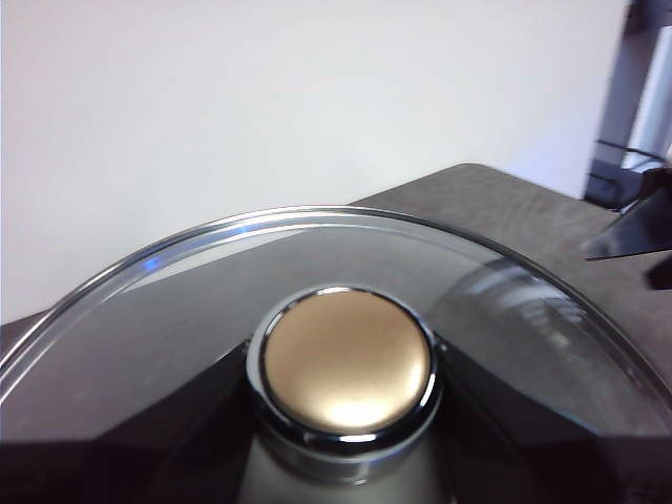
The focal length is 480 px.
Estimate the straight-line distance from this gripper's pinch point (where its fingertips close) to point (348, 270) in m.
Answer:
0.079

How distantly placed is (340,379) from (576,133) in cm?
155.5

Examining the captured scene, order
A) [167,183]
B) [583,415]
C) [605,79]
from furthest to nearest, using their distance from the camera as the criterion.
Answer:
[605,79] → [167,183] → [583,415]

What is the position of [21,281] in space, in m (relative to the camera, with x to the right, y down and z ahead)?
(-0.456, 0.041, 0.678)

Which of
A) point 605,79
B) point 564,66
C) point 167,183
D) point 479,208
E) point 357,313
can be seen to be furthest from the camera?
point 605,79

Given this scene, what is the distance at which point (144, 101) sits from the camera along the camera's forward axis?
2.188 feet

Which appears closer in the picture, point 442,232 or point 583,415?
point 583,415

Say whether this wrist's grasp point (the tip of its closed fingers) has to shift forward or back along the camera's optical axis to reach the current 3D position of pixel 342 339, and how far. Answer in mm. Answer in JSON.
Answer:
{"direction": "back", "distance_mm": 30}

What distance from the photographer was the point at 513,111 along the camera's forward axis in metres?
1.192

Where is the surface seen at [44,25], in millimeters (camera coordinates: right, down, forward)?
(-354, -269, 563)

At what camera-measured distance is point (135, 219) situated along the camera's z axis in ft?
2.430

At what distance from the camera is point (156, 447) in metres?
0.075

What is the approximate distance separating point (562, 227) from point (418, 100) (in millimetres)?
379

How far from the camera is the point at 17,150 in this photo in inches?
23.72

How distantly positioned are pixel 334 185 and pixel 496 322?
0.777 m

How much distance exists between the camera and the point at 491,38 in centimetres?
102.8

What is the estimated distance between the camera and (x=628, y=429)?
154mm

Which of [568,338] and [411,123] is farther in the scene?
[411,123]

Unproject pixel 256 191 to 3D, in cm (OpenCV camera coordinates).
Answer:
(-15.5, -10.9, 84.7)

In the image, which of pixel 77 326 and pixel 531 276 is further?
pixel 531 276

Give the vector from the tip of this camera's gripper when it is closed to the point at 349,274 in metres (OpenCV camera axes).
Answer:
(0.002, -0.017, 0.076)

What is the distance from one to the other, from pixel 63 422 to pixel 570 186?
1.650 metres

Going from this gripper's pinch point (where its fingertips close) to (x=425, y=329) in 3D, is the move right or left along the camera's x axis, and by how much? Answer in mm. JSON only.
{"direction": "right", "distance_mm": 19}

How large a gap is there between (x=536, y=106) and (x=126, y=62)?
3.284ft

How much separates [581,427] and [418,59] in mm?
944

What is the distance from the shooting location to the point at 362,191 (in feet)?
3.296

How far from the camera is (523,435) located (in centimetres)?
8.0
